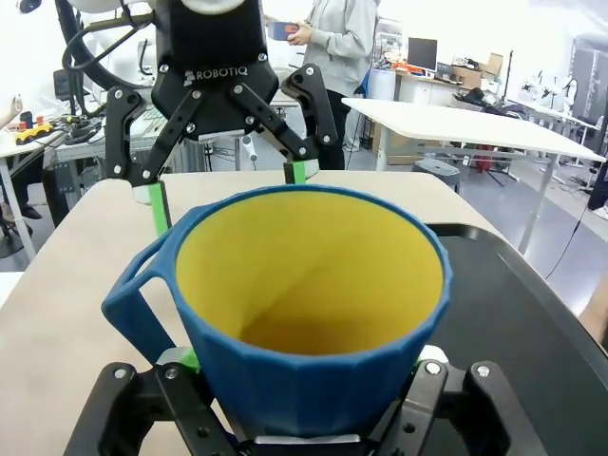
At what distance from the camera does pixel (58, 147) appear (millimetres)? around 1215 millimetres
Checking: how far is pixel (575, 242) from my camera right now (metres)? around 2.112 metres
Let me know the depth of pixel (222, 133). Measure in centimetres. around 20.4 centimetres
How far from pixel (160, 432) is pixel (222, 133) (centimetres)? around 19.4 centimetres
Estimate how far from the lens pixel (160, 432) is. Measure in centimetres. around 18.0 centimetres
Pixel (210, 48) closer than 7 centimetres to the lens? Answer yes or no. no
